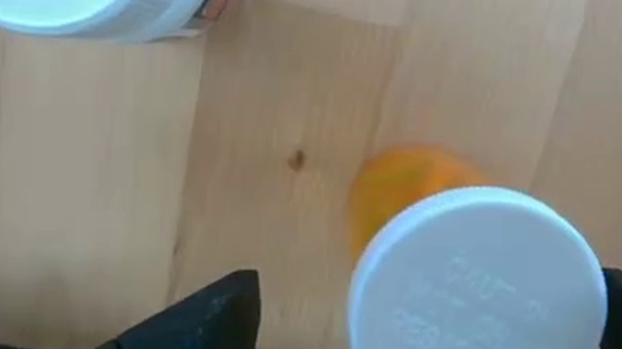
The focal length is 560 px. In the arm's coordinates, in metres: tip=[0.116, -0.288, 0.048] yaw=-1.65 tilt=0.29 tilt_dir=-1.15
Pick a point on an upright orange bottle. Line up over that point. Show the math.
Upright orange bottle: pixel (476, 329)
Where the gripper would land: (419, 298)
Gap right in the image ≈ 0.003 m
Gap up in the image ≈ 0.001 m
Image right, in the arm's axes = (cos(yaw), sin(yaw)) = (cos(-1.65), sin(-1.65)) = (-0.079, -0.997)
Image up, in the arm's axes = (-sin(yaw), cos(yaw)) = (0.997, -0.079)
Move = gap right * image right + gap up * image up = 0.003 * (-0.079, -0.997) + 0.001 * (0.997, -0.079) = (0.001, -0.003) m
New position = tip + move = (0.116, -0.288) + (0.001, -0.003) = (0.117, -0.291) m
Length of the move = sqrt(0.001^2 + (-0.003)^2) = 0.003 m
Lined up to begin with (within 0.02 m)? 0.003 < 0.02, so yes
